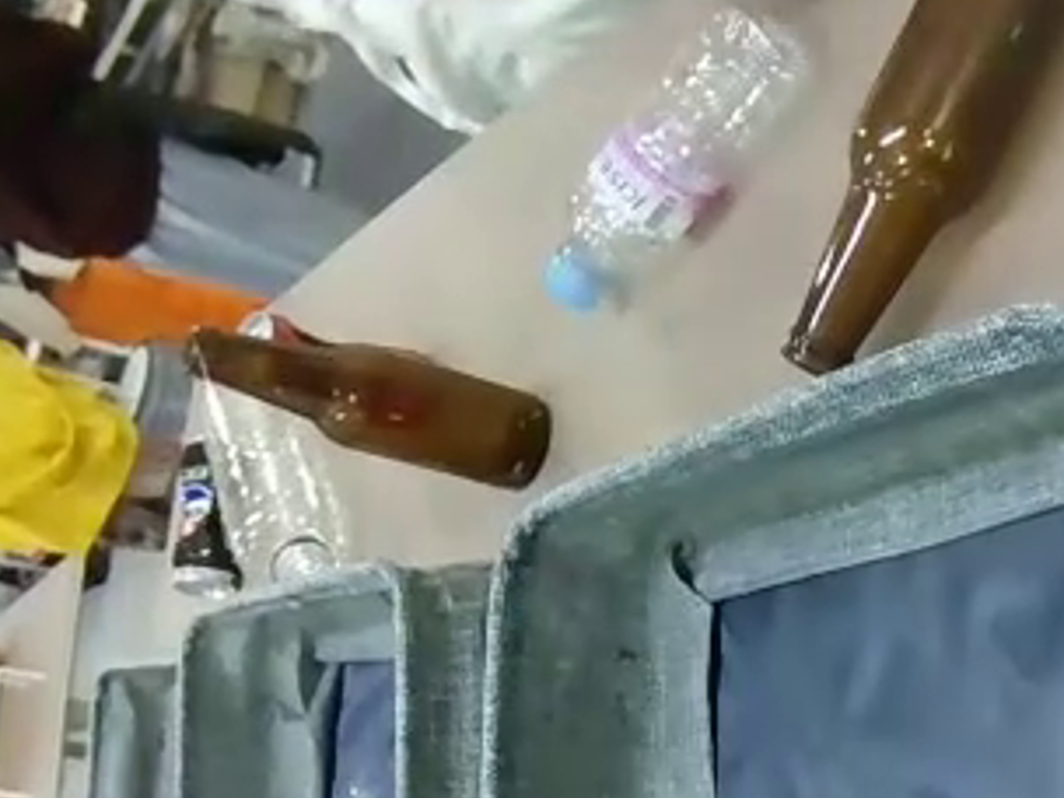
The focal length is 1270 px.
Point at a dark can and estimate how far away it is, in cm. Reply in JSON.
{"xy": [201, 558], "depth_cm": 99.9}
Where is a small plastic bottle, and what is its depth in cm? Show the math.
Location: (663, 173)
Edge pixels: (624, 126), (712, 201)
Span in the image = √((712 − 624)² + (201 − 126)²) = 116 px
True span ≈ 5.4 cm
Depth = focal length × true span ÷ span in the image = 1270 × 5.4 ÷ 116 = 59.1 cm
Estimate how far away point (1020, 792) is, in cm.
38.8
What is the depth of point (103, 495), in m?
2.502
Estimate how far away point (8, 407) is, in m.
2.357
